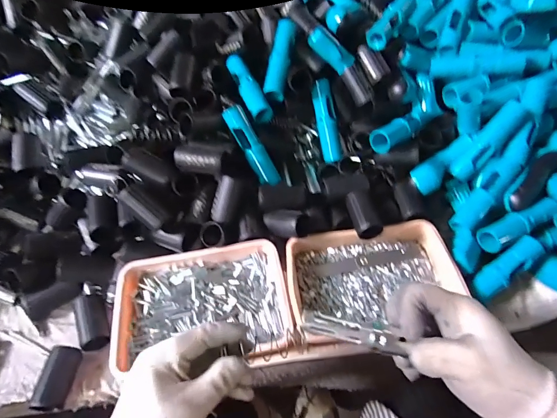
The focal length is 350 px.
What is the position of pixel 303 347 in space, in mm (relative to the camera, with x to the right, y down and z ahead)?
(29, 159, 400)

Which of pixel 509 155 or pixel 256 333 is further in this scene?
pixel 509 155

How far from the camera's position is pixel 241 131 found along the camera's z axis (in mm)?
491

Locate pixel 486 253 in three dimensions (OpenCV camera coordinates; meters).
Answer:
(0.262, 0.056, 0.440)

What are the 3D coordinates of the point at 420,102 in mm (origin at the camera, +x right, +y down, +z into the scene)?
(227, -169, 556)

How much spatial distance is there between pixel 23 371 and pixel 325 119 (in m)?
0.510

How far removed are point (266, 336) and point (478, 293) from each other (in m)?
0.258

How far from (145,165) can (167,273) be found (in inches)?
5.54

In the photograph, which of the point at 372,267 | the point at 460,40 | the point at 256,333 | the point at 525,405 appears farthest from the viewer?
the point at 460,40

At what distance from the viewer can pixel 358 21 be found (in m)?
0.545

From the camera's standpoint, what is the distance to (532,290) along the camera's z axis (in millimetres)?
451

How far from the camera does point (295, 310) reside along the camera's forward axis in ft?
1.323

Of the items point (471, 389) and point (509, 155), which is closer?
point (471, 389)

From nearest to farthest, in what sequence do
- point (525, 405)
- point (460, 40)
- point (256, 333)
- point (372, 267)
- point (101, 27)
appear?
point (525, 405), point (256, 333), point (372, 267), point (460, 40), point (101, 27)

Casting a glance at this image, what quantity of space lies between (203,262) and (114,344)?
0.138 metres

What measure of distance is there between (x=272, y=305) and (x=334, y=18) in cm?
44.4

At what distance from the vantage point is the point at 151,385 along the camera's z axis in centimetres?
25.8

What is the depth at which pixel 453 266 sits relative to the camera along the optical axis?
1.417ft

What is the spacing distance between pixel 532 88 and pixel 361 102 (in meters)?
0.235

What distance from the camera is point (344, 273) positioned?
18.26 inches

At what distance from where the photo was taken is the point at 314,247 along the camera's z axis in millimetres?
471

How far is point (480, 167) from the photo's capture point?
0.490 meters

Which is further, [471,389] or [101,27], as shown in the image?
[101,27]
